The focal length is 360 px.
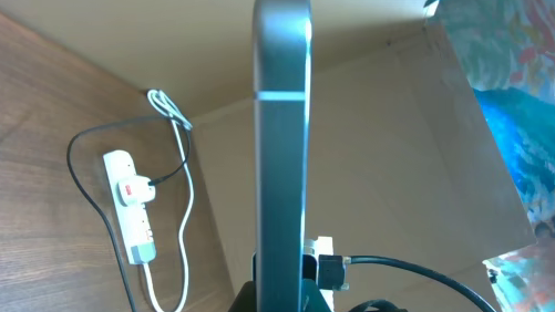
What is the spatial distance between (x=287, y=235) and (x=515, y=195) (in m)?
0.983

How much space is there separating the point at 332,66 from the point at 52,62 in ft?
2.203

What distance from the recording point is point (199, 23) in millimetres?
701

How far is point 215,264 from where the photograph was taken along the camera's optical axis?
929mm

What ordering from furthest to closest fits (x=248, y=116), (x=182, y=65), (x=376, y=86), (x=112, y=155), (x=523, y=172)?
(x=523, y=172)
(x=248, y=116)
(x=376, y=86)
(x=182, y=65)
(x=112, y=155)

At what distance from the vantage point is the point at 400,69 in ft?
3.183

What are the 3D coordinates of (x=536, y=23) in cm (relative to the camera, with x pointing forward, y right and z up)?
(227.2, 164.0, 83.6)

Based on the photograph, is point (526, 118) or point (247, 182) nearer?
point (247, 182)

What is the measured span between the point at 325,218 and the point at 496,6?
223.2 cm

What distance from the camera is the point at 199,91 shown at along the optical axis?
3.114 ft

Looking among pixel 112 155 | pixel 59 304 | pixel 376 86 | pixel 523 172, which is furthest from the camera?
pixel 523 172

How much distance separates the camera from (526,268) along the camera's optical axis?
6.779 ft

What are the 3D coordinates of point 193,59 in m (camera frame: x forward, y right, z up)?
(0.806, -0.186, 0.214)

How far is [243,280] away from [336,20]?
720 millimetres

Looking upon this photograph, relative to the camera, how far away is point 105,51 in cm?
68.6

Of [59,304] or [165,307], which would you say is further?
[165,307]

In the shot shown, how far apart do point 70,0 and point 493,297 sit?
3.438ft

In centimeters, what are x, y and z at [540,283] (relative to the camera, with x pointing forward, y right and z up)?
(203.5, 153.8, -74.8)

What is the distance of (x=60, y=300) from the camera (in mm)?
445

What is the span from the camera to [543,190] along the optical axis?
2.107m

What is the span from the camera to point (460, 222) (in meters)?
0.874

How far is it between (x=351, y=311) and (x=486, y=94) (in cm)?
239.4

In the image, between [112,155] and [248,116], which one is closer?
[112,155]
